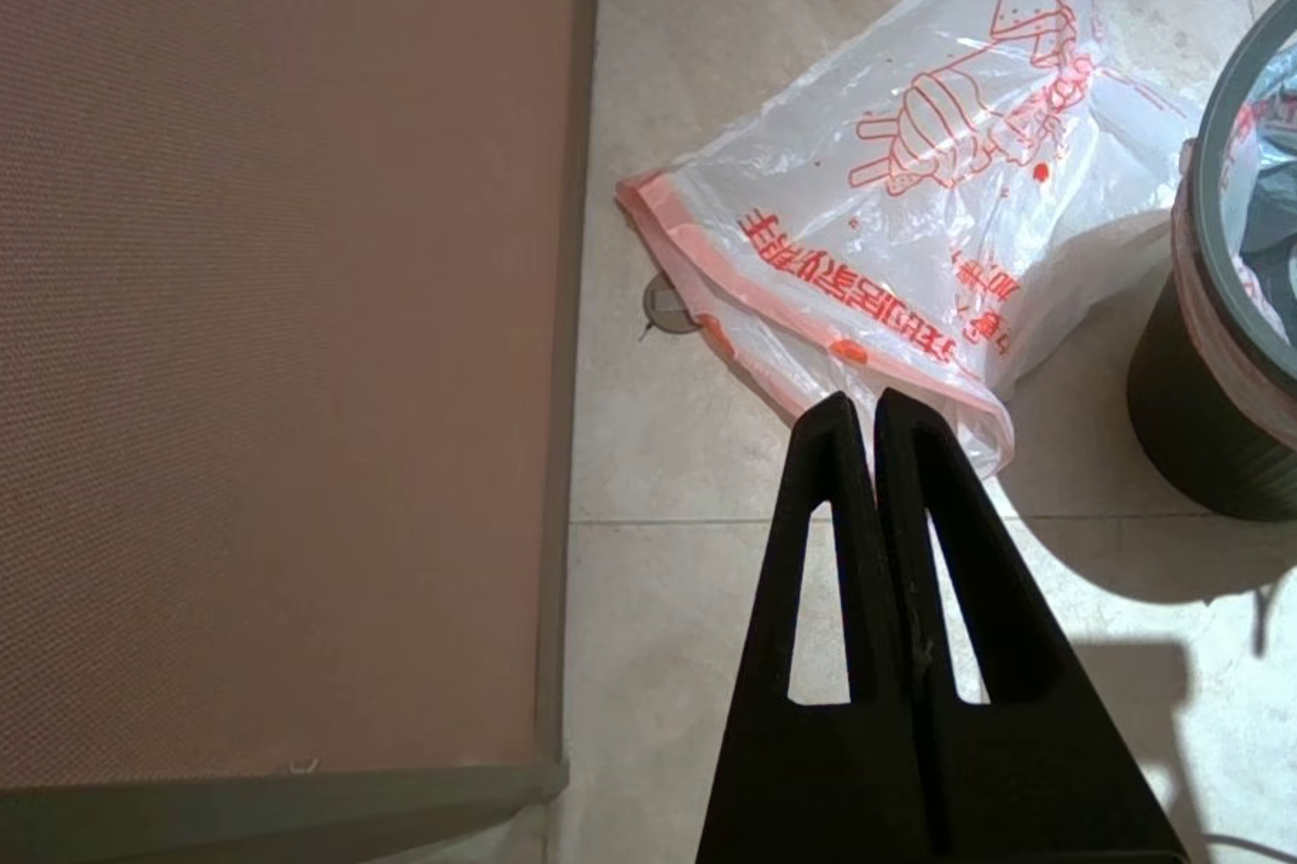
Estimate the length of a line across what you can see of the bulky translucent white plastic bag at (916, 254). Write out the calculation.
Physical size ≈ 40.9 cm
Edge pixels: (745, 369), (1162, 91)
Apparent size = sqrt((1162 - 745)^2 + (369 - 91)^2) = 501 px
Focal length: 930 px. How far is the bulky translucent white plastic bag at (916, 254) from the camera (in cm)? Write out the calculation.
Depth = focal length * physical size / apparent size = 930 * 40.9 / 501 = 75.9 cm
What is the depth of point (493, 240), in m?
0.527
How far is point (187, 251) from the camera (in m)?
0.260
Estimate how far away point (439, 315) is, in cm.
43.8
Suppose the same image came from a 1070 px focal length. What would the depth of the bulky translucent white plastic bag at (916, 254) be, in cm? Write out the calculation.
Depth = focal length * physical size / apparent size = 1070 * 40.9 / 501 = 87.4 cm
